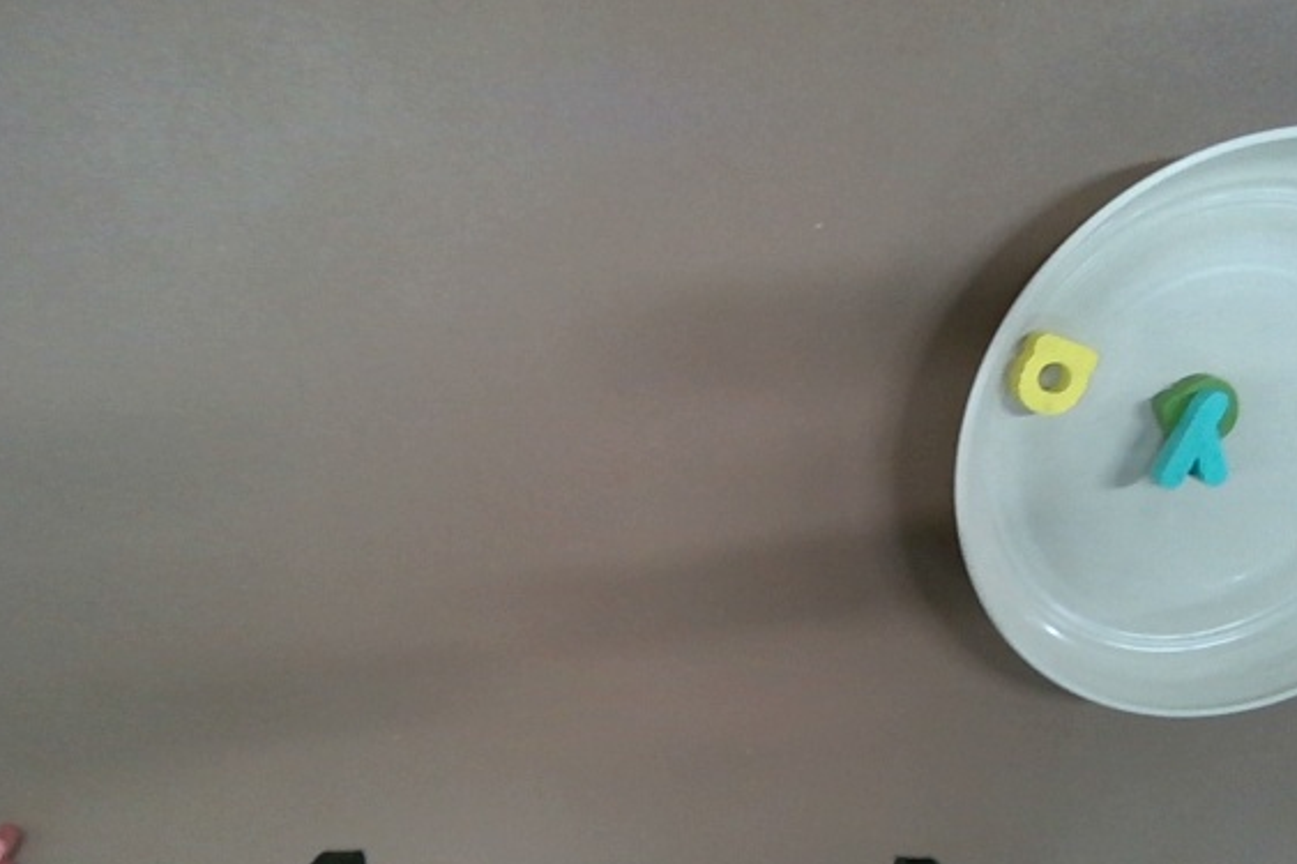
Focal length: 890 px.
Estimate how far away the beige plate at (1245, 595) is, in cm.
30.7
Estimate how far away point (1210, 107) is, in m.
0.276
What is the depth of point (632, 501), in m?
0.314
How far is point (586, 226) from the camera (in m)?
0.281
